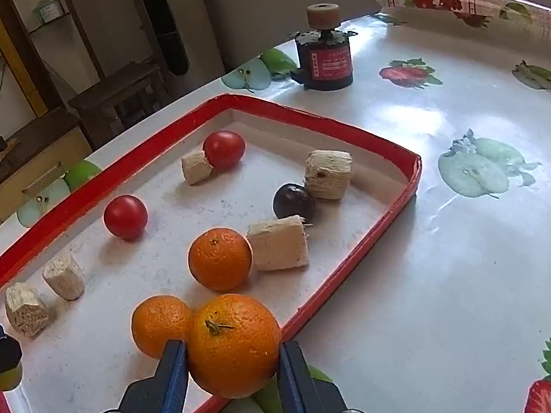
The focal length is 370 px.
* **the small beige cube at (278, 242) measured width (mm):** 31
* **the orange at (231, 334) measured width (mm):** 30
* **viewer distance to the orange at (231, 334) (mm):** 111
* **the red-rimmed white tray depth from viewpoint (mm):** 208
